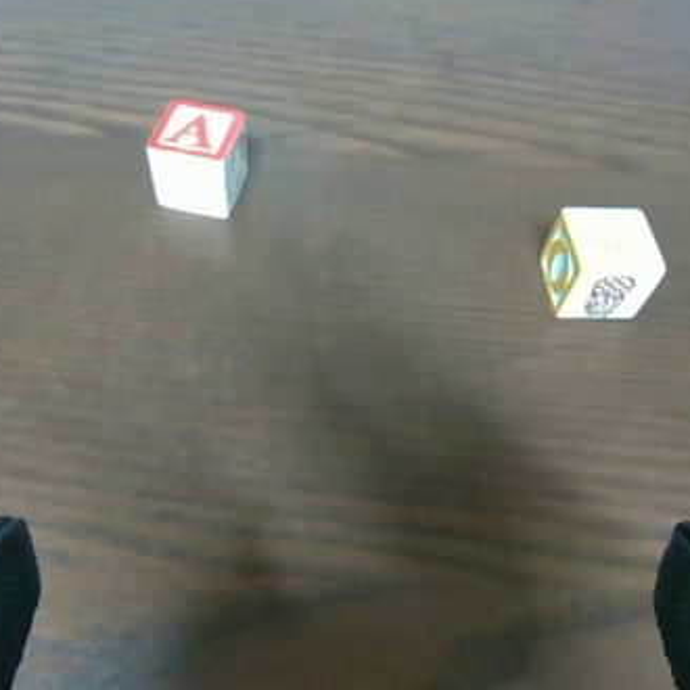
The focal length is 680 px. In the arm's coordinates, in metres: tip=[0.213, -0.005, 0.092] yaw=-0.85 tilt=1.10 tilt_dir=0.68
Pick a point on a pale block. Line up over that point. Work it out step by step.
Pale block: pixel (603, 268)
Where the gripper would land: (309, 676)
Error right in the picture: about 0.095 m
Error up in the picture: about 0.120 m
Picture right, in the arm's axes = (cos(yaw), sin(yaw)) = (cos(-0.85), sin(-0.85)) = (0.660, -0.751)
Picture up, in the arm's axes = (-sin(yaw), cos(yaw)) = (0.751, 0.660)
Move = error right * picture right + error up * picture up = 0.095 * (0.660, -0.751) + 0.120 * (0.751, 0.660) = (0.153, 0.008) m
Goal = tip + move = (0.213, -0.005) + (0.153, 0.008) = (0.366, 0.003) m
Length of the move = sqrt(0.153^2 + 0.008^2) = 0.153 m
Lined up before the move (within 0.02 m)? 0.153 >= 0.02, so no
